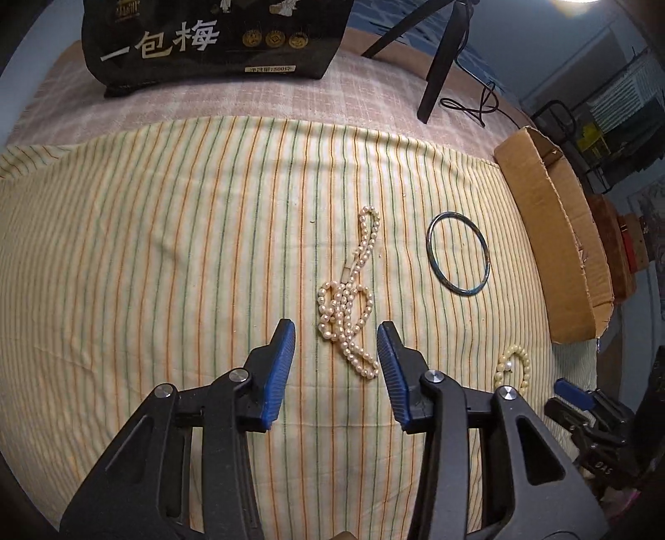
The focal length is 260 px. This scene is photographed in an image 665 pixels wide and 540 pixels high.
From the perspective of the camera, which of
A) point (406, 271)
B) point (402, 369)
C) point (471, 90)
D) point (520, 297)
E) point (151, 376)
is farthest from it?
point (471, 90)

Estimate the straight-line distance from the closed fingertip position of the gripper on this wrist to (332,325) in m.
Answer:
0.013

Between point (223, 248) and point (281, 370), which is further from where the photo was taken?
point (223, 248)

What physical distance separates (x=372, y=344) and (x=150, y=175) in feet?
0.586

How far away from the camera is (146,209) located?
12.4 cm

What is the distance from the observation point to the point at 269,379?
0.250 ft

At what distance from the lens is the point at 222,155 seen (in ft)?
0.490

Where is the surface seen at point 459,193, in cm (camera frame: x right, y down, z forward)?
(11.5, -6.3, 20.8)

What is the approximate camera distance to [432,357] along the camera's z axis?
0.155m

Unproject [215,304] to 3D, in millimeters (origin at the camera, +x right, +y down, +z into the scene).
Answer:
(-64, 22, 126)

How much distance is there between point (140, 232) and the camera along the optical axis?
120 millimetres

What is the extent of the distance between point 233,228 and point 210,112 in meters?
0.106

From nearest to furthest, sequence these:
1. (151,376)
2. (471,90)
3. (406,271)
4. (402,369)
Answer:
1. (402,369)
2. (151,376)
3. (406,271)
4. (471,90)

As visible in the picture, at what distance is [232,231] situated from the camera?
140mm

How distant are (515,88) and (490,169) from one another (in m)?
1.899

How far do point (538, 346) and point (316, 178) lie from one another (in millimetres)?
274

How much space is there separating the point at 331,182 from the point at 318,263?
5.8 centimetres

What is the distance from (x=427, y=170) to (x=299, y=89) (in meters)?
0.138

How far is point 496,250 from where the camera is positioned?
20.5 cm

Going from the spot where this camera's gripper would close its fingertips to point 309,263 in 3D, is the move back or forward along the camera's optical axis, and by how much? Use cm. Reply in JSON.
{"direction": "forward", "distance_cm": 1.9}

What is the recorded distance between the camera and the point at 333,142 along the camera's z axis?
18.1 cm

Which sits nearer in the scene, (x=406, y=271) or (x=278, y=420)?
(x=278, y=420)

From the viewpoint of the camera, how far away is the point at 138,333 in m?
0.107

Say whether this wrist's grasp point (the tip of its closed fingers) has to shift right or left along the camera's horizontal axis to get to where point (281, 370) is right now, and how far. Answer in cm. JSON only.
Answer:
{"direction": "left", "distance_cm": 1.9}

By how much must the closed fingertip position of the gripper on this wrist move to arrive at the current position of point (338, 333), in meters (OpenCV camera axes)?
(0.003, 0.005, 0.011)

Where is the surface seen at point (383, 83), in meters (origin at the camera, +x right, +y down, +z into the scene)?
(0.058, -0.205, 0.238)

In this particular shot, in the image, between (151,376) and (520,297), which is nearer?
(151,376)
